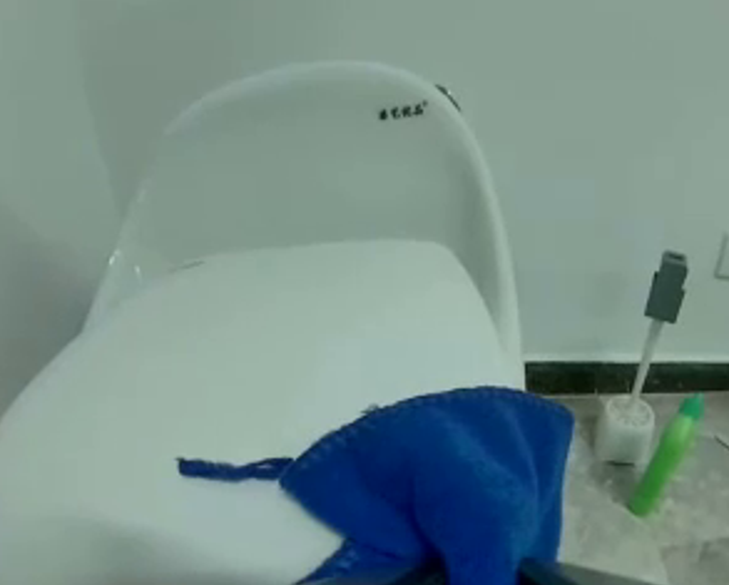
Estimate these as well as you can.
> Report the depth value at the surface at (x=478, y=75). Write numbers in words.
five hundred sixty-two millimetres
> Report the depth value at the surface at (x=319, y=332). Write numbers in words.
two hundred forty-three millimetres
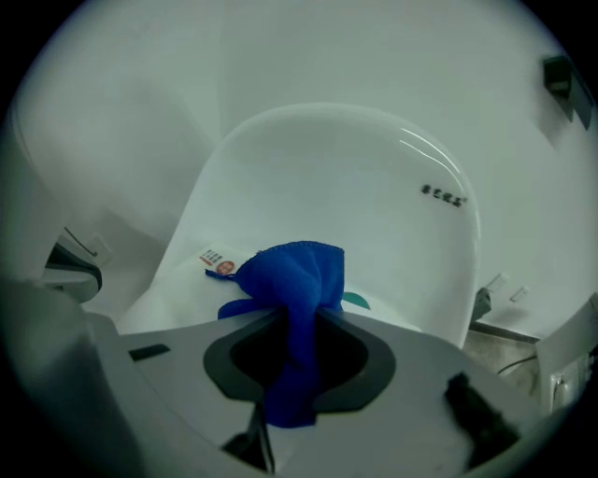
> Report the depth value at the surface at (x=364, y=287). Write numbers in words.
one hundred fifty millimetres
> Report the depth value at the surface at (x=225, y=165). Write numbers in words.
one hundred sixty-one millimetres
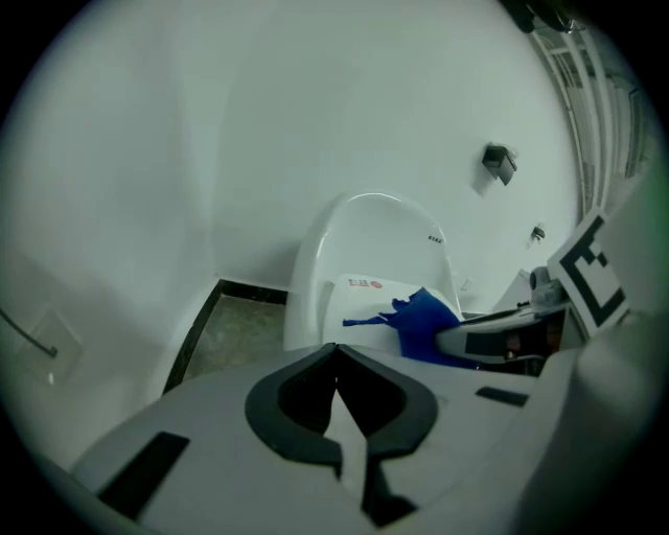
> Report the depth value at the surface at (x=459, y=346). Write numbers in words.
one hundred thirteen millimetres
> Report the depth value at the surface at (x=186, y=274). Write numbers in words.
four hundred eight millimetres
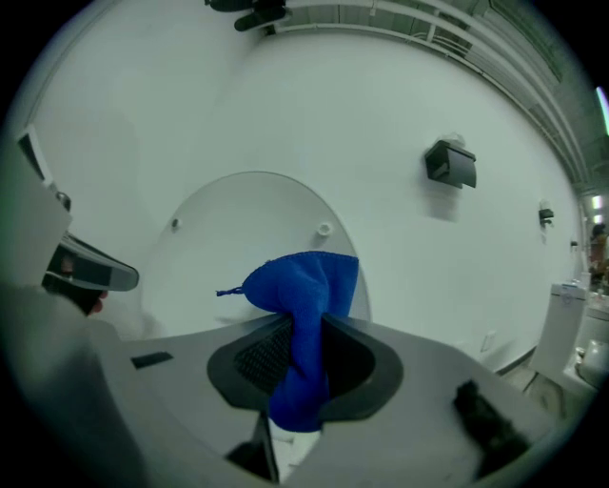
> Report the depth value at the surface at (x=302, y=299). Write numbers in words.
one hundred four millimetres
> Report the depth value at the surface at (x=272, y=300). Write numbers in words.
one hundred sixteen millimetres
